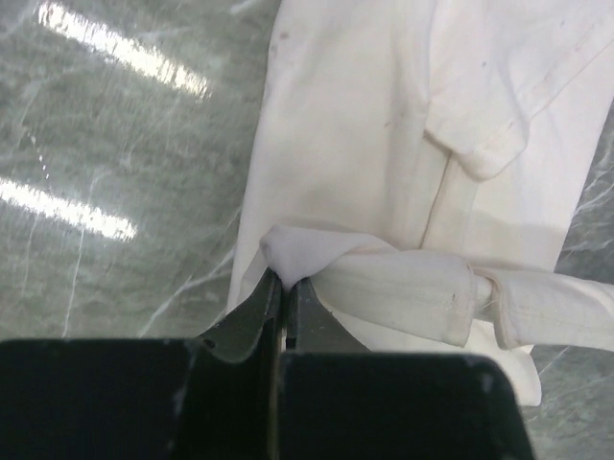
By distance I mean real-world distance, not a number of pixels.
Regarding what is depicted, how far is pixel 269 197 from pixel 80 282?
0.368 feet

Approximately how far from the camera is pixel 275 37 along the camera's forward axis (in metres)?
0.197

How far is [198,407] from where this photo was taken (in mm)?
40

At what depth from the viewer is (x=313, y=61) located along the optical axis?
205 mm

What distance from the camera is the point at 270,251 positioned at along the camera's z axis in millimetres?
144

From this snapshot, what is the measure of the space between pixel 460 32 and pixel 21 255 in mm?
273

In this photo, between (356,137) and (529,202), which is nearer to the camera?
(356,137)

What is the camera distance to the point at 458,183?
0.246 meters

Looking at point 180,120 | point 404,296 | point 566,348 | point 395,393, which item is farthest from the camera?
point 566,348

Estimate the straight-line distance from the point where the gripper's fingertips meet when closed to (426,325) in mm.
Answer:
68

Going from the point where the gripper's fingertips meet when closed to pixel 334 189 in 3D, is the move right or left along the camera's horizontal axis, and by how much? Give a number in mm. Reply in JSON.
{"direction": "right", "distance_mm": 23}

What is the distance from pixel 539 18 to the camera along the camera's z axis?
0.777 ft

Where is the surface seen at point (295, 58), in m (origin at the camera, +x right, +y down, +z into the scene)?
(-0.006, -0.094, 0.202)

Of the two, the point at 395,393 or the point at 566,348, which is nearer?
the point at 395,393

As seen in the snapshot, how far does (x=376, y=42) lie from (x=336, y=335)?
188 mm

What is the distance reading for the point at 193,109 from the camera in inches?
7.67

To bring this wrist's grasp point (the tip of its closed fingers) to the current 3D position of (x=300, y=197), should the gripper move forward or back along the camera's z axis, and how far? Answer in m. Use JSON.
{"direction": "forward", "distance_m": 0.071}

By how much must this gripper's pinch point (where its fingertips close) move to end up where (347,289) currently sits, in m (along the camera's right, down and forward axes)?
(0.024, 0.007, 0.014)

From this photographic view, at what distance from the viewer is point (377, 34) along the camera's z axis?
0.211 meters

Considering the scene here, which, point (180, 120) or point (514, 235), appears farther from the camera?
point (514, 235)

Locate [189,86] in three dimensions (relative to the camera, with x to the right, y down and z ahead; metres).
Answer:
(-0.060, -0.075, 0.192)

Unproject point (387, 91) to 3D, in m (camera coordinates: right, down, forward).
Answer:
(0.048, -0.083, 0.219)

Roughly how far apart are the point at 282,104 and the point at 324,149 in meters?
0.035

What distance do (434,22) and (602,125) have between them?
6.30 inches

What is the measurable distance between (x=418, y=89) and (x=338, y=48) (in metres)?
0.051

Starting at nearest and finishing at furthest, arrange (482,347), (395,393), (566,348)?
(395,393) < (482,347) < (566,348)

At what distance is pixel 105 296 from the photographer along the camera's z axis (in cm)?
20.7
